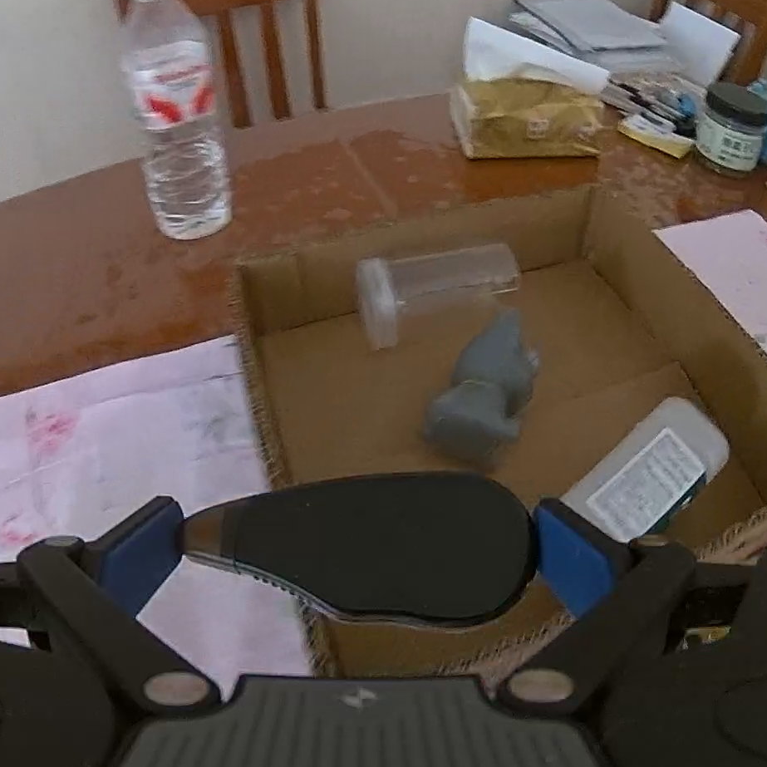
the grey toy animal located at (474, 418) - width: 4 centimetres
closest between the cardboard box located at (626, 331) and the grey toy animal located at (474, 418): The grey toy animal
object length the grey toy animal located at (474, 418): 7 centimetres
